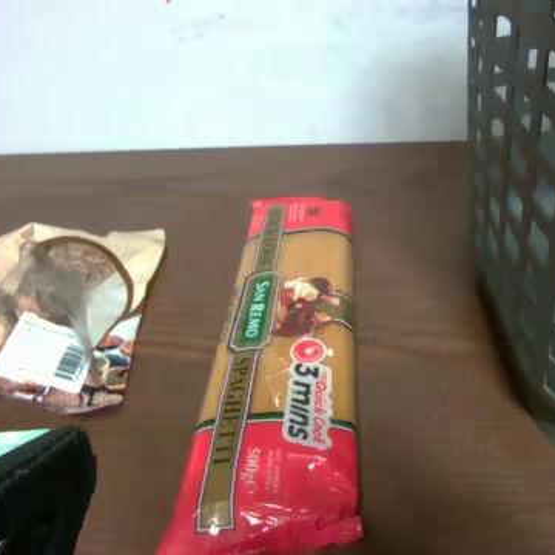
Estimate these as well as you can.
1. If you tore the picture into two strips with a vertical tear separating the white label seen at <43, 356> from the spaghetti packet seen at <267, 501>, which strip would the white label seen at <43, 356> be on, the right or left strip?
Left.
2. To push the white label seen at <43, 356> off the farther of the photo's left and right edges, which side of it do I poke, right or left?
Left.
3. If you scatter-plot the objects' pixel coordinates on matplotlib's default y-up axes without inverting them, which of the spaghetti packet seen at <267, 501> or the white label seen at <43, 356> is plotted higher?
The spaghetti packet.
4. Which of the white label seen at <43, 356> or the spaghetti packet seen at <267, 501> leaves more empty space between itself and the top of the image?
The spaghetti packet.
